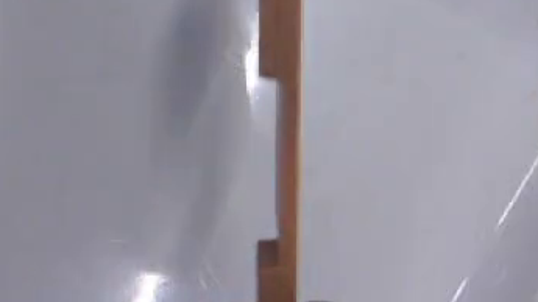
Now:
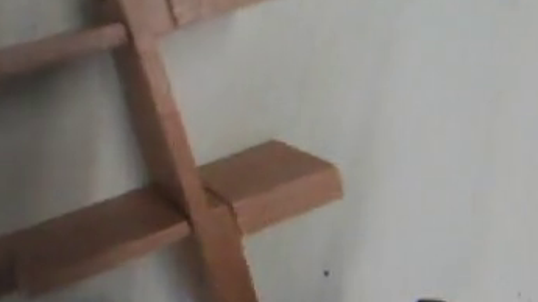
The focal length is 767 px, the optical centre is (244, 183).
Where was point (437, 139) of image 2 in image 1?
out of view
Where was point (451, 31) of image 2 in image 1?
out of view
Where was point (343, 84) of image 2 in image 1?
out of view
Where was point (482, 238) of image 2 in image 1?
out of view
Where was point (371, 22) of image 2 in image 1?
out of view
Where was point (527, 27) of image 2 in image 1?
out of view
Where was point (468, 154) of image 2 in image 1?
out of view
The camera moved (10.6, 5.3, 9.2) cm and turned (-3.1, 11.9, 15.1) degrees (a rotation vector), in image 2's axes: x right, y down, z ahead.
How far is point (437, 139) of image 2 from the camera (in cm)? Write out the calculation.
In image 1: out of view, so can't triangulate
Depth: about 15.6 cm
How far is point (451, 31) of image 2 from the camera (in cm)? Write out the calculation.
In image 1: out of view, so can't triangulate
Depth: about 15.3 cm
